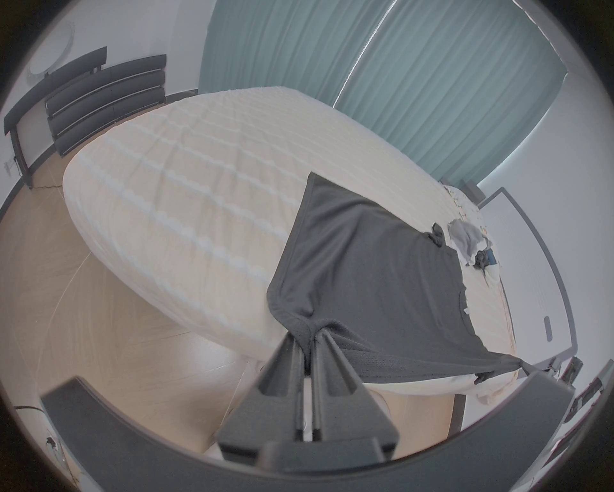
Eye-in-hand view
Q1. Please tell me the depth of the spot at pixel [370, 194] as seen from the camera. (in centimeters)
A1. 45.4 centimeters

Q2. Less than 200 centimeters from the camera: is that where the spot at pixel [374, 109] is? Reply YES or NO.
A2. YES

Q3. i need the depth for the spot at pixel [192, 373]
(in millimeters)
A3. 388 millimeters

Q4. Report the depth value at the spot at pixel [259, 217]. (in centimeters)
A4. 26.1 centimeters

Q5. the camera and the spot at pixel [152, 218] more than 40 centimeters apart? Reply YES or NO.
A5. NO

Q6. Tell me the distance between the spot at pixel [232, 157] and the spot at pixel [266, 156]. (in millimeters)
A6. 82 millimeters

